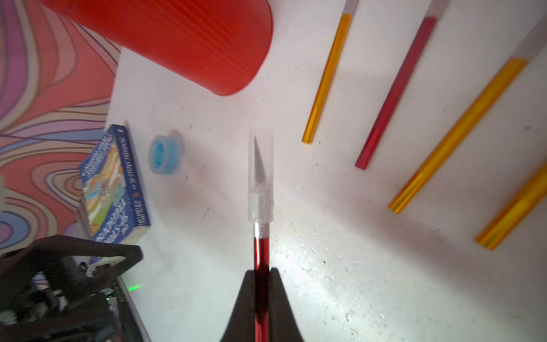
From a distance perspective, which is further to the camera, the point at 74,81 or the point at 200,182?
the point at 74,81

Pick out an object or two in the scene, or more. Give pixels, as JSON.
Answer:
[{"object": "protective cap", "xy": [259, 177]}]

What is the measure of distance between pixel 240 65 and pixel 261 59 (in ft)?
0.08

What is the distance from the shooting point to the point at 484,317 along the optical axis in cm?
10.4

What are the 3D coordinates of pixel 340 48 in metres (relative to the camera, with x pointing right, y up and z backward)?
(0.060, 0.089, -0.151)

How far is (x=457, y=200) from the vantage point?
112 mm

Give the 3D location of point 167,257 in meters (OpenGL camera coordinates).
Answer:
(-0.136, -0.115, -0.271)

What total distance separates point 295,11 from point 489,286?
9.04 inches

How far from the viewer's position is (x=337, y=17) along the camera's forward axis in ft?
0.51

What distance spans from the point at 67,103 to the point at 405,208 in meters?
0.62

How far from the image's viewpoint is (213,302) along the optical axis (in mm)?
217

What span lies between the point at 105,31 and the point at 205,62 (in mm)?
67

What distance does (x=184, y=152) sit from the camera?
26.3 cm

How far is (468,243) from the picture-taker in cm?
10.8

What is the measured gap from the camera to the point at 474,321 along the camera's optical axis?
0.347 feet

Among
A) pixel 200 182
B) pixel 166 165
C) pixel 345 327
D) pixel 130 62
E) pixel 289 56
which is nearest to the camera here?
pixel 345 327

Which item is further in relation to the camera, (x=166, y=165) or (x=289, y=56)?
(x=166, y=165)

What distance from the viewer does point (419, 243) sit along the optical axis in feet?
0.39
